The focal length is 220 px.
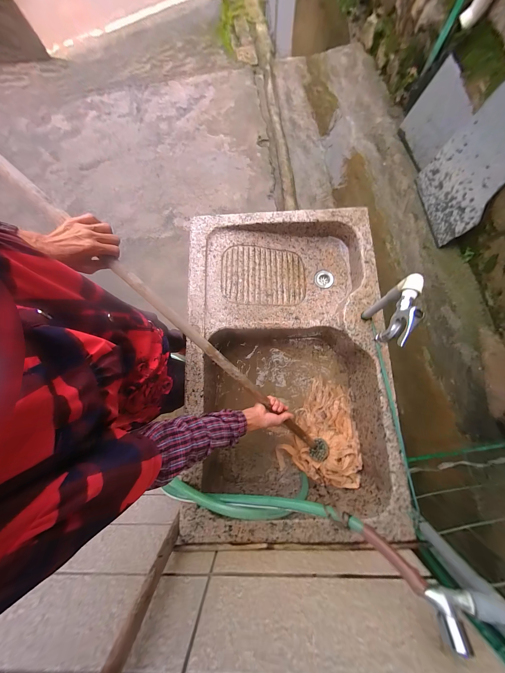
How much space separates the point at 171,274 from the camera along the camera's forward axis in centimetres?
141.9

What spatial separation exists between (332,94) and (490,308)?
1819 mm

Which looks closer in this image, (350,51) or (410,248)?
(410,248)

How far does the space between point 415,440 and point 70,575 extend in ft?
4.71

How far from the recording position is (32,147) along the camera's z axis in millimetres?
1488

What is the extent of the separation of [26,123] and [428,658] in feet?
9.48

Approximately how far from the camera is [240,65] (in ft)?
5.06

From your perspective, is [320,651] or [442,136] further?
[442,136]

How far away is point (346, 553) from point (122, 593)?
1.475 ft

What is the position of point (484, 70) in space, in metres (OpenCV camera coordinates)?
(1.113, -1.281, 1.038)

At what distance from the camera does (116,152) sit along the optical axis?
4.837 ft

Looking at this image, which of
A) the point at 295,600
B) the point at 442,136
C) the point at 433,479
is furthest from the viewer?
the point at 442,136

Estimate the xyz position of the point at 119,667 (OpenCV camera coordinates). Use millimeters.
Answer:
(-166, 415, 271)

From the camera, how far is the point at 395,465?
0.51 metres

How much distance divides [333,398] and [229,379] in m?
0.35

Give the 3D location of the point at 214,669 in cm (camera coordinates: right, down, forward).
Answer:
(-5.1, 44.8, 29.1)

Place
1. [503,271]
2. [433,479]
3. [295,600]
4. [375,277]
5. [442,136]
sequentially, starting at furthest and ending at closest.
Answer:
1. [442,136]
2. [503,271]
3. [433,479]
4. [375,277]
5. [295,600]

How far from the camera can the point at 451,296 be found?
50.38 inches

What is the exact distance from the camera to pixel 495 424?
1.11 meters

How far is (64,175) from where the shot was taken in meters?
1.45

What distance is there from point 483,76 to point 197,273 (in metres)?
1.72

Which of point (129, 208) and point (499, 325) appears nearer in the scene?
point (499, 325)

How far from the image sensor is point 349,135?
155.3 cm
